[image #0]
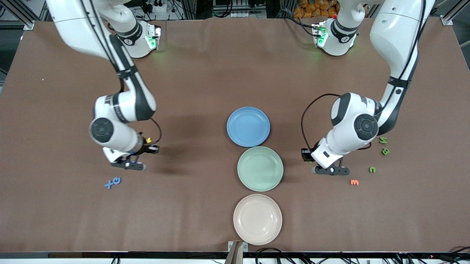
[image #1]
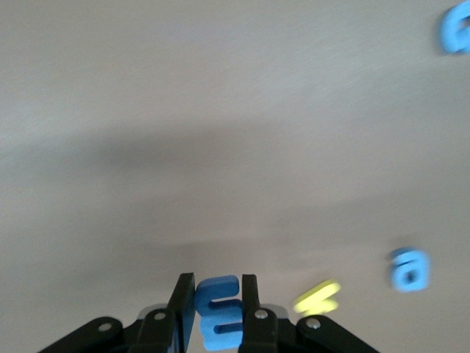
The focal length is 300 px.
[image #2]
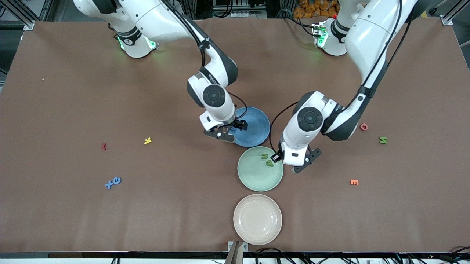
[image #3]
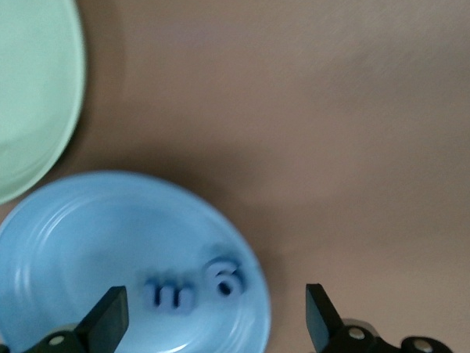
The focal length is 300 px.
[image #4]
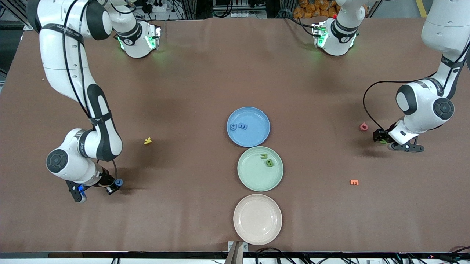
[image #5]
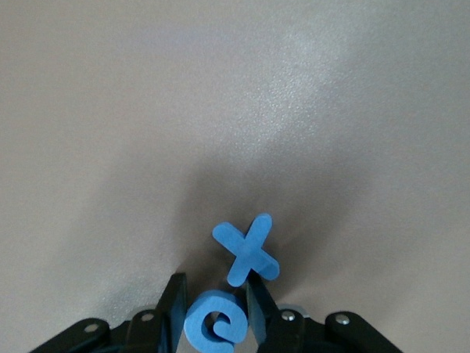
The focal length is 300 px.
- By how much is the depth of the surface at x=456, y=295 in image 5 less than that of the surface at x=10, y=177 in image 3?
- 52 millimetres
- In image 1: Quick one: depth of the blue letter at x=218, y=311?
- 145 millimetres
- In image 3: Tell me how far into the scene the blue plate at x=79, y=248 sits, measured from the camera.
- 225 millimetres
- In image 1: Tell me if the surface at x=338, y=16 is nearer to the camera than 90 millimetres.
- no
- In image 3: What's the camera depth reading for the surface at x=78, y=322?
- 240 millimetres
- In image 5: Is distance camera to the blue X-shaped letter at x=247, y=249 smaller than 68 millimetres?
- no
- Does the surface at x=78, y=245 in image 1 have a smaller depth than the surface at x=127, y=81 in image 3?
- no
